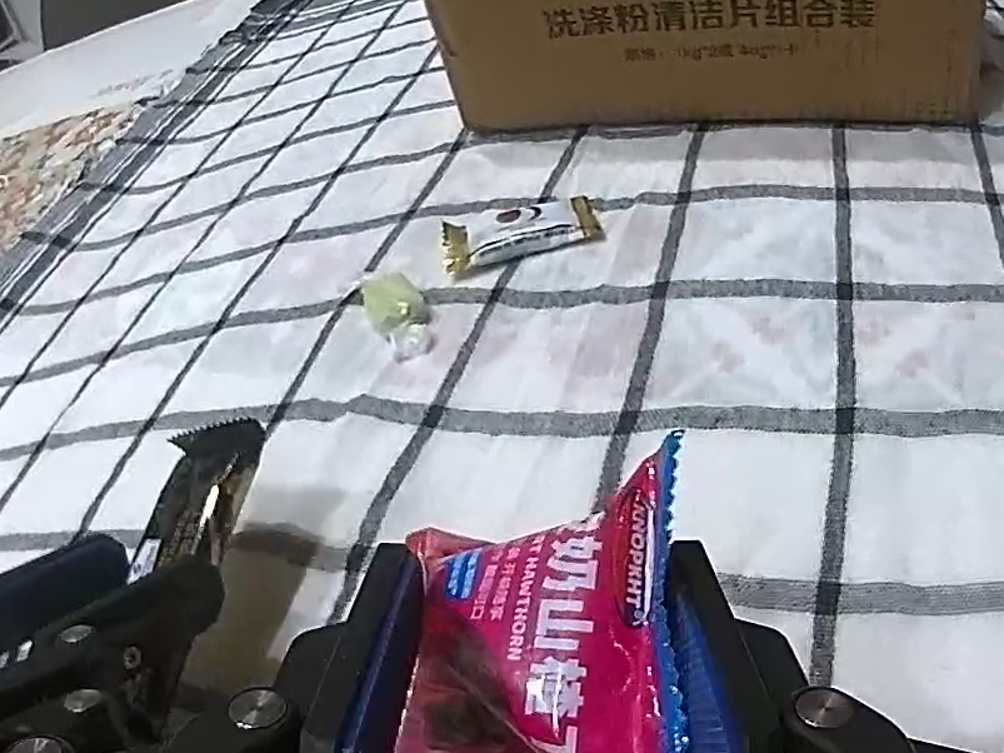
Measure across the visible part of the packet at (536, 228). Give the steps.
Actual span ≈ 5.9 cm
Endpoints: (442, 252), (597, 214)
Span in pixels = sqrt((597 - 442)^2 + (252 - 214)^2) = 160 px
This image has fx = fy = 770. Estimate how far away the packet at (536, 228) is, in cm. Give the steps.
Depth = focal length * actual span / span in pixels = 770 * 5.9 / 160 = 28.4 cm
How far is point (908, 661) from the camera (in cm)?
15.1
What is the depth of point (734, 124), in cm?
31.6
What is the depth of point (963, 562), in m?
0.16
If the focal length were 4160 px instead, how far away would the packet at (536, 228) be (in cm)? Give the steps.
Depth = focal length * actual span / span in pixels = 4160 * 5.9 / 160 = 153.4 cm
